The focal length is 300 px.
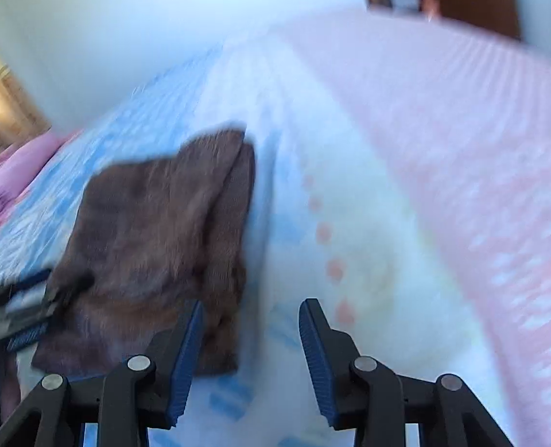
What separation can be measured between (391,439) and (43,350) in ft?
0.81

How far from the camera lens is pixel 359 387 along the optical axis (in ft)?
0.23

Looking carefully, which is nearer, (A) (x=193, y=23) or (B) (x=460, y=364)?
(B) (x=460, y=364)

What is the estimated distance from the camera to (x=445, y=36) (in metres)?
0.42

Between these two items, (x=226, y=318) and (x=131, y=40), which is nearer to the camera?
(x=226, y=318)

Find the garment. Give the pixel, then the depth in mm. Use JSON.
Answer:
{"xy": [159, 245], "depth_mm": 220}

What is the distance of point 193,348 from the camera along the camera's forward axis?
0.09 metres

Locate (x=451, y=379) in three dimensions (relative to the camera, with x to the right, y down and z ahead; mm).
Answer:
(52, 44, 66)

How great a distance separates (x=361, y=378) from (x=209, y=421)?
0.344ft

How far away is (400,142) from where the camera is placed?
0.24 metres

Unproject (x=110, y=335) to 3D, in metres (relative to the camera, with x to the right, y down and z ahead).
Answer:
(-0.109, 0.075, 0.166)

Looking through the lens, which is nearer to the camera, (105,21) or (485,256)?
(485,256)

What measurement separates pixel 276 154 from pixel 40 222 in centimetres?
50.3

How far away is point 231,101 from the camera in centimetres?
45.7

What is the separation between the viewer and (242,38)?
1.05 meters

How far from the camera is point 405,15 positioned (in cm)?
62.7

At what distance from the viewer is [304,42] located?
61.7 cm

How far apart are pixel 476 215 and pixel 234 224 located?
17.1 centimetres
